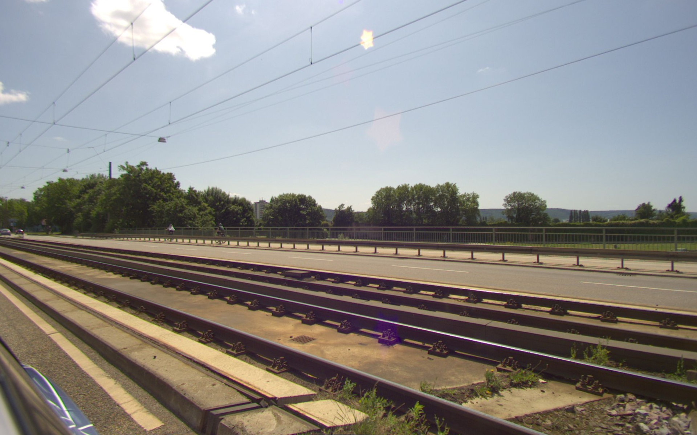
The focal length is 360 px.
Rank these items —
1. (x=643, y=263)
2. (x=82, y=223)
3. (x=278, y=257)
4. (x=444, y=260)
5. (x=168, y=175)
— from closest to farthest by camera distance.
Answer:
1. (x=643, y=263)
2. (x=444, y=260)
3. (x=278, y=257)
4. (x=168, y=175)
5. (x=82, y=223)

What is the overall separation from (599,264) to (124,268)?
60.8 ft

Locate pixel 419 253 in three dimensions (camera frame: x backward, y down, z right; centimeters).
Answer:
(-1778, 180, 375)

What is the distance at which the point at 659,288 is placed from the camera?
969 centimetres

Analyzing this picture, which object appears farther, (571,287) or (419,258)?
(419,258)

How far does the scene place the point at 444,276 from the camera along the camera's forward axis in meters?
11.9

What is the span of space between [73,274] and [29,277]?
2.00 m

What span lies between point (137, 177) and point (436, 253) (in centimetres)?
5336

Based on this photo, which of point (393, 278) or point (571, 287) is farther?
point (393, 278)

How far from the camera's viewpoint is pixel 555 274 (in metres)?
13.1

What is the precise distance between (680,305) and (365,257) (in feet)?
45.0

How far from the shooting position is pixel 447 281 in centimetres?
1037

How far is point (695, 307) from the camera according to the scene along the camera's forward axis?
7211mm

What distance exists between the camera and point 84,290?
817cm

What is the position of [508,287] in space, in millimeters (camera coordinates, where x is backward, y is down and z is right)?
(-9505, 1820, 4348)

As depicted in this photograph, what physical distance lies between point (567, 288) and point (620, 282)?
2.67 m

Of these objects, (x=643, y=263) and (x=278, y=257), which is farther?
(x=278, y=257)

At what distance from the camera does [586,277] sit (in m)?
12.3

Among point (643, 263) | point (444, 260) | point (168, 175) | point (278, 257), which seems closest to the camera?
point (643, 263)

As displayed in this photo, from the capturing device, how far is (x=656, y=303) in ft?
24.3

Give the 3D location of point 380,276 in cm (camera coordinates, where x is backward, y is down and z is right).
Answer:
(-1180, 190, 123)

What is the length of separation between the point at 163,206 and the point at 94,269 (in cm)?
4375

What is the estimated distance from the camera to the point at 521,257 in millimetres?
14459
